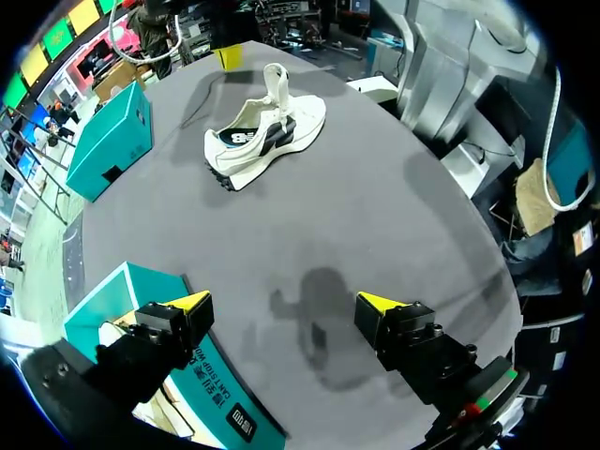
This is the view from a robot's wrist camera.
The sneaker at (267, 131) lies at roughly 309 millimeters from the camera.
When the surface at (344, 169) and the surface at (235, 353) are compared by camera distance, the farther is the surface at (344, 169).
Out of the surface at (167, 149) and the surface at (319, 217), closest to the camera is the surface at (319, 217).
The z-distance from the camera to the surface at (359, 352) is 257 millimeters.
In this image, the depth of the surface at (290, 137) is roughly 352 millimeters.
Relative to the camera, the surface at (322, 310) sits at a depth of 286 millimeters.
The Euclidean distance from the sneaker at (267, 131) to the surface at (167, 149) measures 323 millimeters.
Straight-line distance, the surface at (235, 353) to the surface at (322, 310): 161 millimeters.
